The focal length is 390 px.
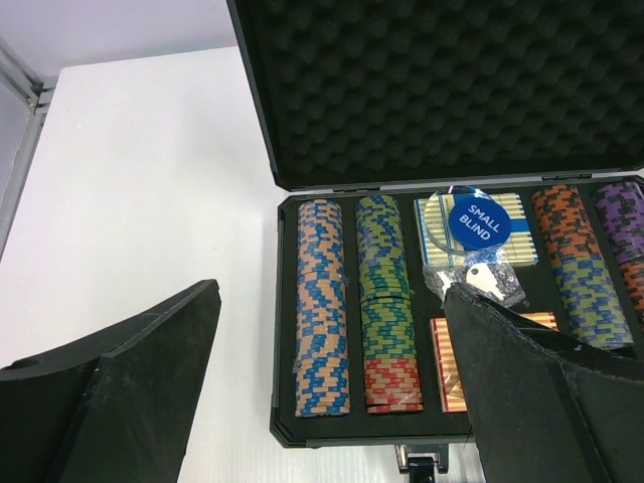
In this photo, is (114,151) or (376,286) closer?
(376,286)

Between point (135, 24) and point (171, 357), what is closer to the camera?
point (171, 357)

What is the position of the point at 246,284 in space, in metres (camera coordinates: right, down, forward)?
(-0.080, 0.041, 0.386)

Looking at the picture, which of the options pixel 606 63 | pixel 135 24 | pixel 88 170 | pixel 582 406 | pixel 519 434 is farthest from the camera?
pixel 135 24

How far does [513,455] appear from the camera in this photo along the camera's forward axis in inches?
3.64

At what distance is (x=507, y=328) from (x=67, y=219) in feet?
1.588

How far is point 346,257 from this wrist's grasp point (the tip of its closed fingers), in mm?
184

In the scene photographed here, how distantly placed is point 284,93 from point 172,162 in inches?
9.00

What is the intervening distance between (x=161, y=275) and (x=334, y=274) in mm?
194

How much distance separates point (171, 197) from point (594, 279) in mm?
411

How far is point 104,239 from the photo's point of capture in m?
0.423

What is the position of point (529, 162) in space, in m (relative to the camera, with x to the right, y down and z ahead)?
(0.182, -0.071, 0.350)

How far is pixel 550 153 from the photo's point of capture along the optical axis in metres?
0.346

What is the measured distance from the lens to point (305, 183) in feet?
1.184

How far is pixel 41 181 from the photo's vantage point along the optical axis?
0.468 m

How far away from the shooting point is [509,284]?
0.980 feet

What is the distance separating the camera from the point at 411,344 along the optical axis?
0.943 ft

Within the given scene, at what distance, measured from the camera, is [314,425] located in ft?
0.906

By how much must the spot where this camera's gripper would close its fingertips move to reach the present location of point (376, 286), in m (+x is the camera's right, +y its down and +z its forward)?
(0.037, 0.015, 0.154)

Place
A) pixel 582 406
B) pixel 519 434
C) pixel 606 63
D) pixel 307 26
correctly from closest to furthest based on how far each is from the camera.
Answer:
pixel 582 406, pixel 519 434, pixel 307 26, pixel 606 63

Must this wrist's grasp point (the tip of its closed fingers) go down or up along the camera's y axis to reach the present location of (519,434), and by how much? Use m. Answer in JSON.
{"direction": "down", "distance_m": 0.025}

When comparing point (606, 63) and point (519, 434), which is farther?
point (606, 63)

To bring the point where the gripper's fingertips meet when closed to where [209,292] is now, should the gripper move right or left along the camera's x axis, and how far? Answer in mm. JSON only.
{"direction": "left", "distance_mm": 43}

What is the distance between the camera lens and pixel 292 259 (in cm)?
33.6

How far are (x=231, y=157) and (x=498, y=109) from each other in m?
0.289

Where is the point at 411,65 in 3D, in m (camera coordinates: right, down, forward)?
(0.060, -0.127, 0.281)

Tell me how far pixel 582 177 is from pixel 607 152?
0.030 m
